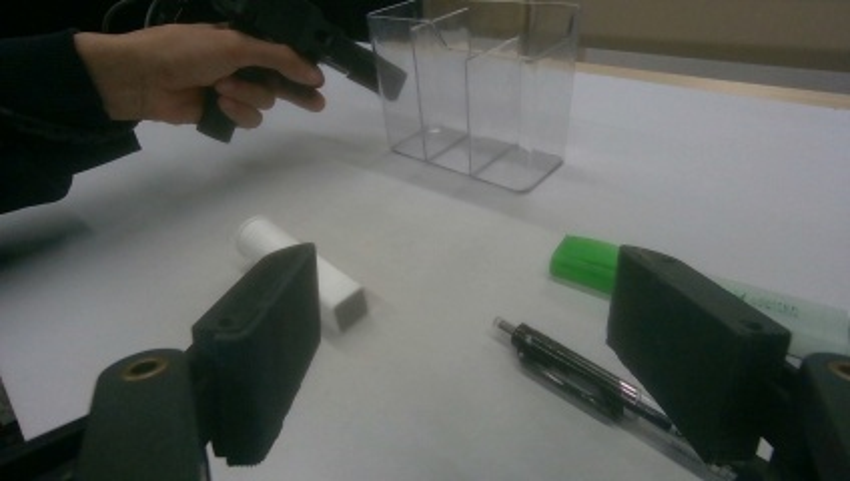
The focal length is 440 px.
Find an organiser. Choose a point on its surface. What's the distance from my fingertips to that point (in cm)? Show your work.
Where the fingertips would meet: pixel (459, 266), depth ~ 11.2 cm
Organiser: pixel (476, 115), depth ~ 27.4 cm
Ahead = object depth - fingertip depth = 27.4 - 11.2 = 16.2 cm
Right of the fingertips ~ 2.4 cm
Down from the fingertips ~ -8.5 cm
Total distance = sqrt(ahead**2 + right**2 + down**2) = sqrt(16.2**2 + 2.4**2 + (-8.5)**2) = 18.5 cm
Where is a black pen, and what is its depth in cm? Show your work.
Position in the image: (558, 365)
Edges: (604, 416), (624, 381)
Span in pixels = sqrt((624 - 604)**2 + (416 - 381)**2) = 40 px
True span ~ 1.5 cm
Distance from the camera = focal length * true span / span in pixels = 440 * 1.5 / 40 = 16.5 cm
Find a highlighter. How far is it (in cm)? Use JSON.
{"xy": [582, 265], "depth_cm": 21.1}
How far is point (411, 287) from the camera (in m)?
0.227
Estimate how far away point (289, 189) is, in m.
0.320
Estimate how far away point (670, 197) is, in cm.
26.7
